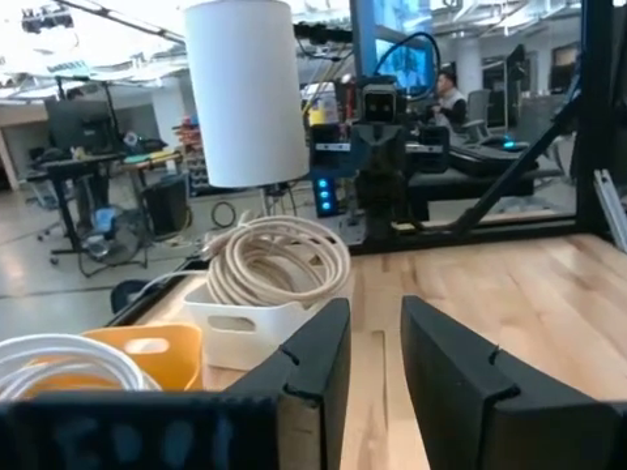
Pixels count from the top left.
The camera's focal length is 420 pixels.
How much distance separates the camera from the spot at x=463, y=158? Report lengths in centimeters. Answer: about 94.8cm
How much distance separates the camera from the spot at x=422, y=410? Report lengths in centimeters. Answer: about 8.5cm
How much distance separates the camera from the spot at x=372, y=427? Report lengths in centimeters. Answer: about 32.1cm
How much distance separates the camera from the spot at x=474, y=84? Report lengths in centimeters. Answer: about 419.1cm
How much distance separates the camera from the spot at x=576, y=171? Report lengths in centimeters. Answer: about 67.0cm
